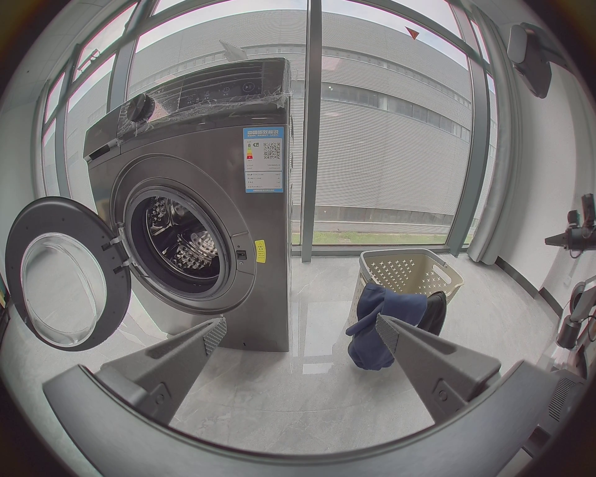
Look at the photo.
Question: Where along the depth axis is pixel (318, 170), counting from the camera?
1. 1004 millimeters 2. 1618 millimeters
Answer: 1. 1004 millimeters

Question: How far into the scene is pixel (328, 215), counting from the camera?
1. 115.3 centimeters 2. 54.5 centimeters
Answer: 1. 115.3 centimeters

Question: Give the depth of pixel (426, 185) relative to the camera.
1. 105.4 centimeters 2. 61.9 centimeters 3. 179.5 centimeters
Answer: 1. 105.4 centimeters

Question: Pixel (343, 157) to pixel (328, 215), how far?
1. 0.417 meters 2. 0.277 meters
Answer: 1. 0.417 meters

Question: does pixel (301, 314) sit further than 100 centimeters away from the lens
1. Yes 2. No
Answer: 2. No

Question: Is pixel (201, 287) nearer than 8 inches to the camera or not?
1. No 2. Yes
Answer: 1. No

